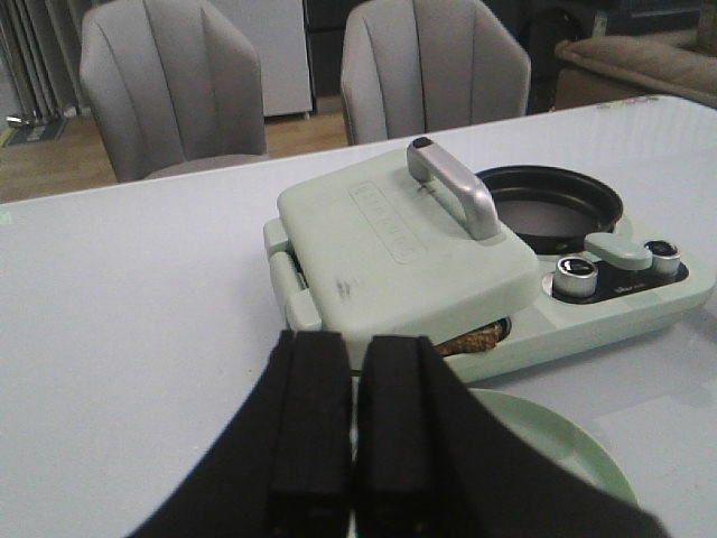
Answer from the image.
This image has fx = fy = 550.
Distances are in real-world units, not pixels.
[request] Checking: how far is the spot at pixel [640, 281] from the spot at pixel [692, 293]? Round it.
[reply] 4 centimeters
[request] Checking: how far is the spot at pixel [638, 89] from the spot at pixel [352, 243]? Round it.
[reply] 146 centimeters
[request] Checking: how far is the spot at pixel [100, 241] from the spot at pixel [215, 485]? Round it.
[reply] 70 centimeters
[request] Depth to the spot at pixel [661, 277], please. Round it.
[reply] 47 centimeters
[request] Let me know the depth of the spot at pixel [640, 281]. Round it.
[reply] 47 centimeters
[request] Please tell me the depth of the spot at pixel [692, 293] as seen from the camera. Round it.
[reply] 46 centimeters
